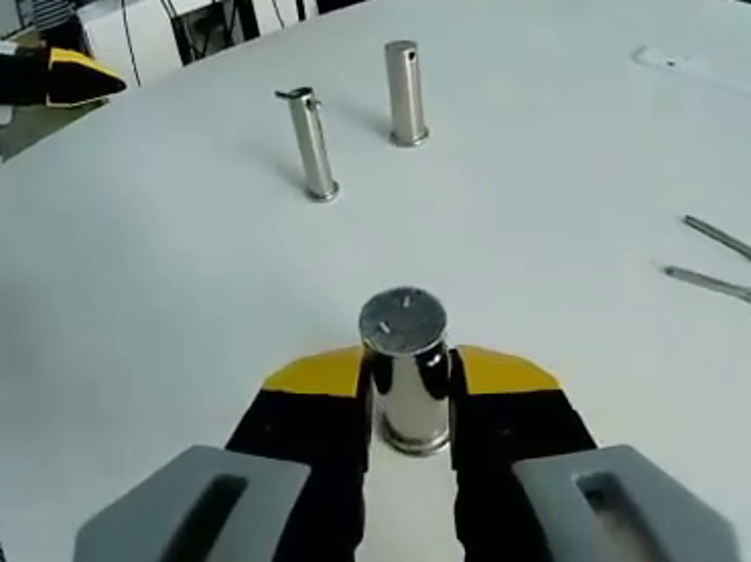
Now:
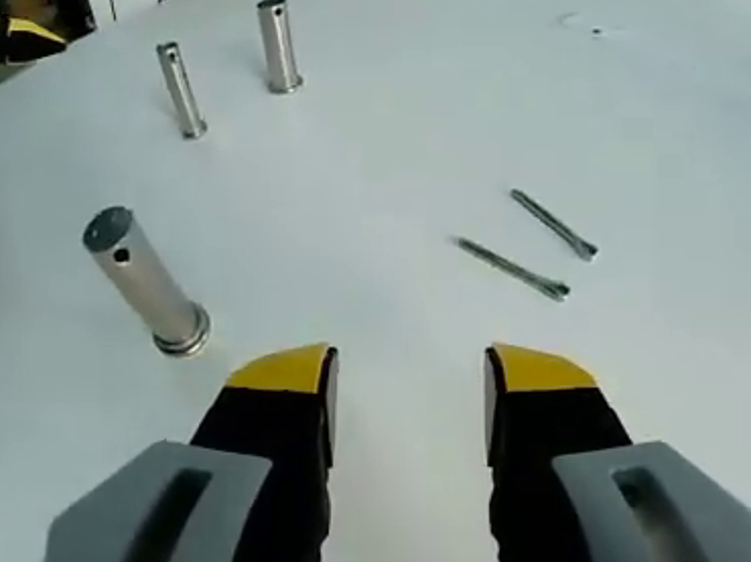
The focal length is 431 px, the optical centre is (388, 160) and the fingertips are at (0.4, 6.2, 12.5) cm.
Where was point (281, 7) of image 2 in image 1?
[413, 50]
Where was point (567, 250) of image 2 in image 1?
[744, 260]
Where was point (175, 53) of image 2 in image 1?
[311, 99]
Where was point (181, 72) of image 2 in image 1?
[316, 121]
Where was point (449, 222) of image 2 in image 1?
[641, 252]
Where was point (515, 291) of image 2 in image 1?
[724, 303]
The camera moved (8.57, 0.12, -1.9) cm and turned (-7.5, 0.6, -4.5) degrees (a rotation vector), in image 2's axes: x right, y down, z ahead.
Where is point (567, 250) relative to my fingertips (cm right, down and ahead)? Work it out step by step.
Match in image 1: (744, 260)
Lens distortion: too large to triangulate
Depth ≈ 17.7 cm
Right of the camera ≈ 7.9 cm
Down from the camera ≈ 4.0 cm
Offset = (right, down, depth) - fingertips = (7.9, 4.0, 17.7) - (0.4, 6.2, 12.5) = (7.5, -2.2, 5.2) cm
Is that point where the fingertips would close? no
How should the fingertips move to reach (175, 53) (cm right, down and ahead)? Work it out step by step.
Match in image 1: (311, 99)
Lens distortion: too large to triangulate
Depth ≈ 22.0 cm
Right of the camera ≈ -12.2 cm
Down from the camera ≈ -6.1 cm
Offset = (right, down, depth) - fingertips = (-12.2, -6.1, 22.0) - (0.4, 6.2, 12.5) = (-12.6, -12.3, 9.5) cm
Is that point where the fingertips would close? no
